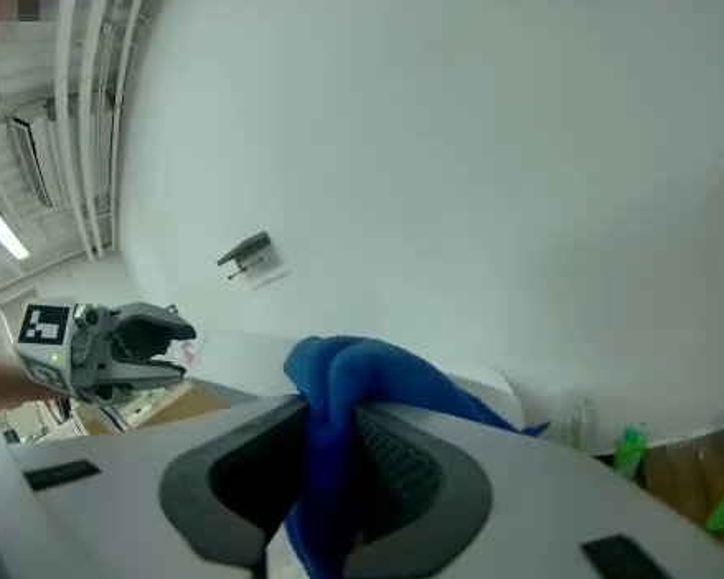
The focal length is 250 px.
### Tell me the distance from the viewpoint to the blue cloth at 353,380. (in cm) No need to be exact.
10 cm

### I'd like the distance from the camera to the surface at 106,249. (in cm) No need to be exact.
293 cm

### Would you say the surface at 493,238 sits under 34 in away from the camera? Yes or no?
yes

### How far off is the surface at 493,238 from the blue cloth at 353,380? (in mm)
510 mm

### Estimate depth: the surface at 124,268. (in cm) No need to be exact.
316 cm

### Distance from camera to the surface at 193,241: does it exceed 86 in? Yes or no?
no

